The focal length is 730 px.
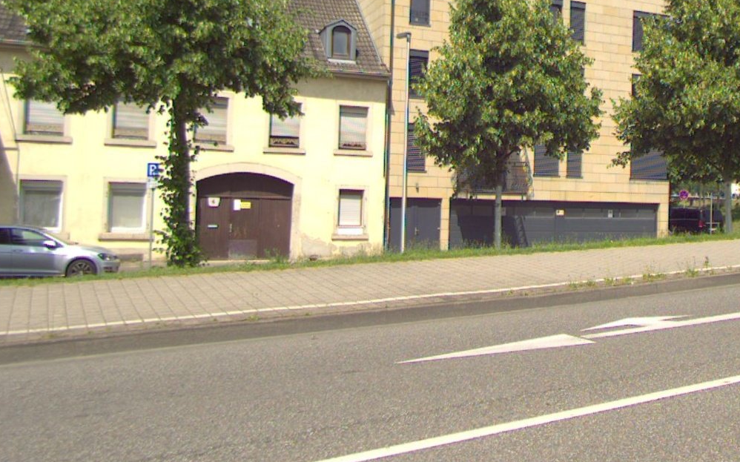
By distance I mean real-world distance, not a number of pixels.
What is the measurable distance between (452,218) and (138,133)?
11.4m

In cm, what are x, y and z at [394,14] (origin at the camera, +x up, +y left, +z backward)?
(773, -92, -2675)

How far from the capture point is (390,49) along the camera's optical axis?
1055 inches

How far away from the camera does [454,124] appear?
15.6 metres

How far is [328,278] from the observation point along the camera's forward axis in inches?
380

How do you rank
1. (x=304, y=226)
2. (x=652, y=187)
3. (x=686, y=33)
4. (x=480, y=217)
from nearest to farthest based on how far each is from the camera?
(x=686, y=33)
(x=304, y=226)
(x=480, y=217)
(x=652, y=187)

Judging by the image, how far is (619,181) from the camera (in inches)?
1176

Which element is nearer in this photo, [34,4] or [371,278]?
[371,278]

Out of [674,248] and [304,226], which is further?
[304,226]

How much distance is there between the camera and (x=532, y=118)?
15.3m

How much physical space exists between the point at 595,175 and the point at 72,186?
63.4 ft

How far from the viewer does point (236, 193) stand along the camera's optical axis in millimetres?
25764

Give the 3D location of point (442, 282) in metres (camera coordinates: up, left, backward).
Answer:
(-0.63, -0.94, -9.44)

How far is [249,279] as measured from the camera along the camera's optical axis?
979 centimetres

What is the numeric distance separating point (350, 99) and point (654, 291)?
1842 centimetres

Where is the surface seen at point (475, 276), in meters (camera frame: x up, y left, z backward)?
(-0.60, -1.43, -9.83)

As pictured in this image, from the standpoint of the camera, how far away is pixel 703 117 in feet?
55.5

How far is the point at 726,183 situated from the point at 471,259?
37.9 feet

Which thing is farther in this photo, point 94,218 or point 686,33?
point 94,218

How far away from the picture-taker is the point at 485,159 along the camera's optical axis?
16470mm

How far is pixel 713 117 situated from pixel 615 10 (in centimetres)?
1432

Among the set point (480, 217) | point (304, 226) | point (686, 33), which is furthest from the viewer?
point (480, 217)

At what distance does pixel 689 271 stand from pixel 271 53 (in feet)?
30.3
